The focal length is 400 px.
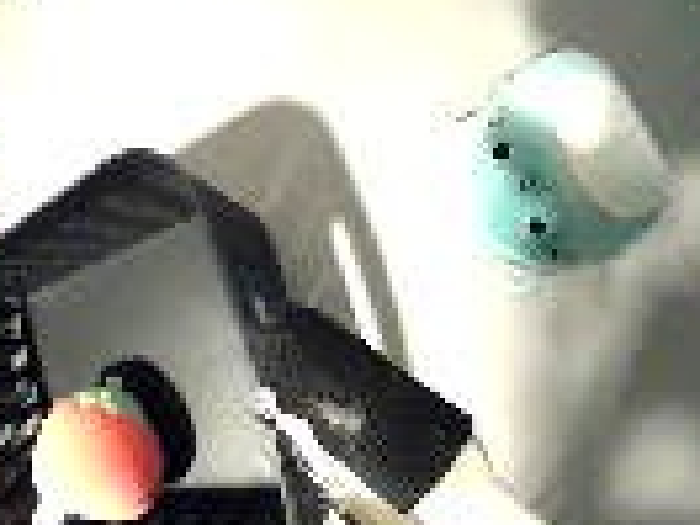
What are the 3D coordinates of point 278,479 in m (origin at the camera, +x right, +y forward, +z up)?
(-0.047, 0.307, -0.180)

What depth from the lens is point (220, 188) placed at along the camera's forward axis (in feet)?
1.042

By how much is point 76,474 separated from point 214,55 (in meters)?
0.372

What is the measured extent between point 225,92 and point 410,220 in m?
0.181

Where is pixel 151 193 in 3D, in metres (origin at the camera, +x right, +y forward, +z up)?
(-0.126, 0.239, 0.048)

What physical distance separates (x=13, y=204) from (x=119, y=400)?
0.295 m

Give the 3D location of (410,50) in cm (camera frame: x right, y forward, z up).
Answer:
(5.5, 29.3, 15.3)

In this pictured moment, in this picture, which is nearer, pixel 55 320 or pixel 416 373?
pixel 416 373

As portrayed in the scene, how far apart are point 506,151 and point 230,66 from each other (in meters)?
0.227

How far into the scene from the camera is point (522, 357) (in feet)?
0.928

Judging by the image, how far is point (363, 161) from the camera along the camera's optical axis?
300mm

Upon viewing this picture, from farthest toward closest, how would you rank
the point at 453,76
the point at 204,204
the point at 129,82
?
the point at 129,82
the point at 453,76
the point at 204,204

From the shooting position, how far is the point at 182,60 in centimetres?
32.2

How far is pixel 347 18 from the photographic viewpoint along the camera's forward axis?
0.982 feet

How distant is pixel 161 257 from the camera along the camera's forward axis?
324 mm

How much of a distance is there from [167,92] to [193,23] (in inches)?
2.78

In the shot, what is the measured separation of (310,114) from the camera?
30.6 centimetres

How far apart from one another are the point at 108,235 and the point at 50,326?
0.567ft

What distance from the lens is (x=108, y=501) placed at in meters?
0.235

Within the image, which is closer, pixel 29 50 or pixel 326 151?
pixel 326 151

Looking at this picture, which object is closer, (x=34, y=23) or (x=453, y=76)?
(x=453, y=76)

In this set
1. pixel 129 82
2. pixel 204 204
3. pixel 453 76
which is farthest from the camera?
pixel 129 82

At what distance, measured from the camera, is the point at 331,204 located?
30.5 centimetres
